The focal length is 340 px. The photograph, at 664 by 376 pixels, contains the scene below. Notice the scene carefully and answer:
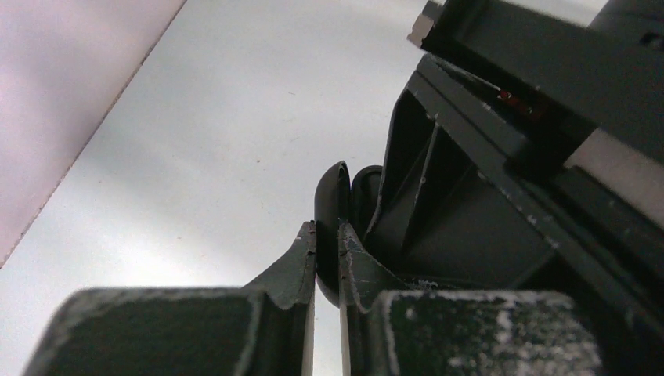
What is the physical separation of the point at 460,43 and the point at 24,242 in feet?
2.05

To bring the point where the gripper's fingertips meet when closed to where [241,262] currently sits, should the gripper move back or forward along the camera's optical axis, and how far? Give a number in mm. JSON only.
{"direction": "forward", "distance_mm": 277}

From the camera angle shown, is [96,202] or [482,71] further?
[96,202]

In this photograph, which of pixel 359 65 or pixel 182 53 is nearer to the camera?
pixel 359 65

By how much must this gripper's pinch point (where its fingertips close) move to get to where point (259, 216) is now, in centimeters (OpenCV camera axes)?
(-9.5, 1.7, 28.6)

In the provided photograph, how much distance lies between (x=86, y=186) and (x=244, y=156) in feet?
0.79

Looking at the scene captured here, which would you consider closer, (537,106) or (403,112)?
(537,106)

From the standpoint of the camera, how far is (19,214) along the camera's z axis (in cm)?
46.6

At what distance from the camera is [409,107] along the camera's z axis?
107 millimetres

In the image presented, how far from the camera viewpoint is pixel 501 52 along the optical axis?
0.213 ft

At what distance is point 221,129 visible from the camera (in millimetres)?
468

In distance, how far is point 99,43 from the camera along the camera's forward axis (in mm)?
446

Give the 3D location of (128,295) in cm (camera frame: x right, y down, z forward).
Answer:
(-2.1, 1.1, 3.4)

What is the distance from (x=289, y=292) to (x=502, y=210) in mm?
52

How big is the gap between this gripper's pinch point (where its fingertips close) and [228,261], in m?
0.32

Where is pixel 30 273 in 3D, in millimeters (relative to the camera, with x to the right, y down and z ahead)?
(-423, 118, 463)

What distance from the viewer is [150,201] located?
46.1cm

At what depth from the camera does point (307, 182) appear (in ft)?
1.43

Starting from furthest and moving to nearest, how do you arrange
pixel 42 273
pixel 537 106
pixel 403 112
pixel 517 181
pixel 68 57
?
pixel 42 273
pixel 68 57
pixel 403 112
pixel 537 106
pixel 517 181

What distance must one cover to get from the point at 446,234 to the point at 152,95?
1.718ft

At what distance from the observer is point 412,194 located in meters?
0.12

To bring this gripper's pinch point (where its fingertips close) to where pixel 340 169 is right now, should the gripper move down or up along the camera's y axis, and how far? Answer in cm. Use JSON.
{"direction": "up", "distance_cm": 2.8}

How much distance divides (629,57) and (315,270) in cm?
7.7

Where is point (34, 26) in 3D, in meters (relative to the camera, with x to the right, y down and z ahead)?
(-0.338, -0.183, 0.378)

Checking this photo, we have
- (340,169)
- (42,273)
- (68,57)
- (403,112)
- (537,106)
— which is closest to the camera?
(537,106)

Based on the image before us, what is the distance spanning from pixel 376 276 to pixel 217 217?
39.2 cm

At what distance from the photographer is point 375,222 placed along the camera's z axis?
13.6 cm
